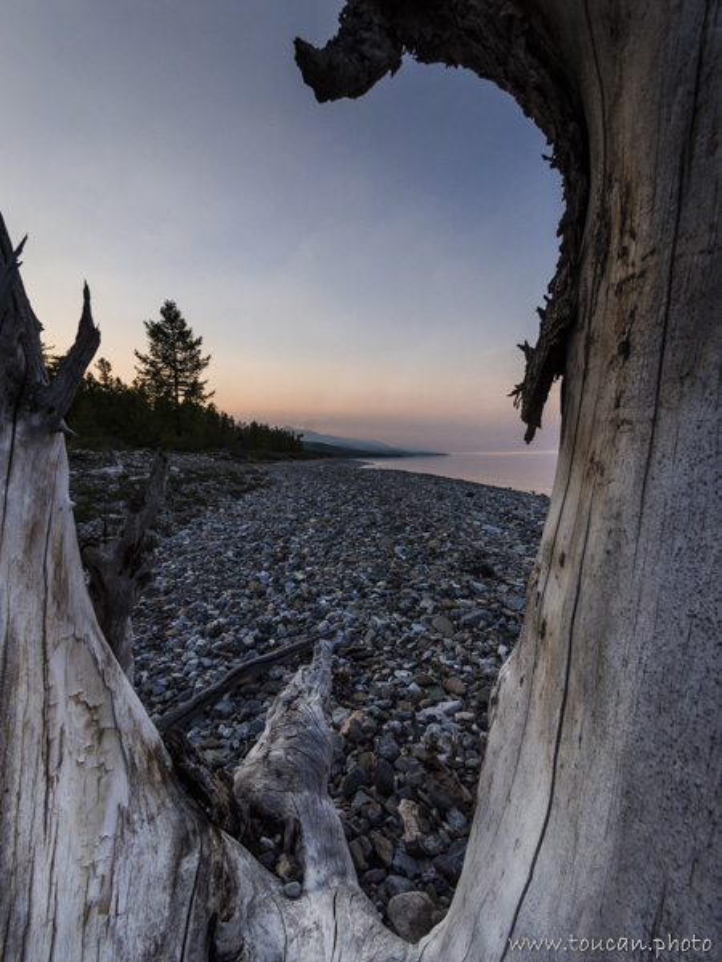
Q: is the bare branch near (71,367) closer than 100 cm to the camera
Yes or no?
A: Yes.
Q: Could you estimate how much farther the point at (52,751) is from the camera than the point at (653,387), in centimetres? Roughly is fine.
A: 12 cm.
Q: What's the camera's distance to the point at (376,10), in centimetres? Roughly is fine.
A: 74 cm.
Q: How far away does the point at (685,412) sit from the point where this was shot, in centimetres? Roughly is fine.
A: 63 cm.
